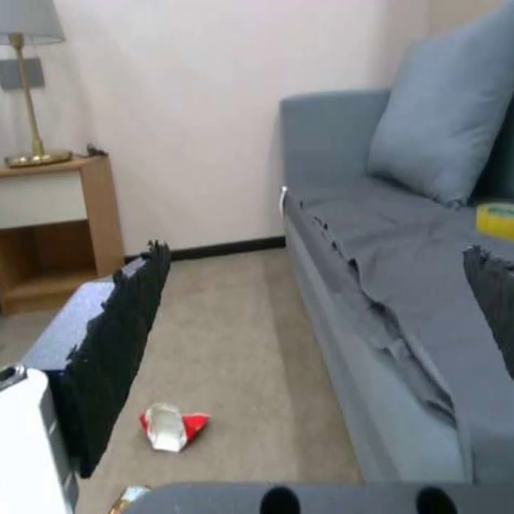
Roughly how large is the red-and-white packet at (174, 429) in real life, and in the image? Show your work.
Actual span ≈ 13.9 cm
Edges: (140, 421), (195, 435)
Span in pixels = √((195 − 140)² + (435 − 421)²) = 57 px
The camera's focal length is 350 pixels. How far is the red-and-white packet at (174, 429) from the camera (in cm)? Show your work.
Depth = focal length × actual span / span in pixels = 350 × 13.9 / 57 = 85.4 cm
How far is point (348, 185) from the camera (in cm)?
137.8
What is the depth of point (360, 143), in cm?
161.9
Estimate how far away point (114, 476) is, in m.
0.76
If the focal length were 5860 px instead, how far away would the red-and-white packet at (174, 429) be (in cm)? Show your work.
Depth = focal length × actual span / span in pixels = 5860 × 13.9 / 57 = 1429.0 cm
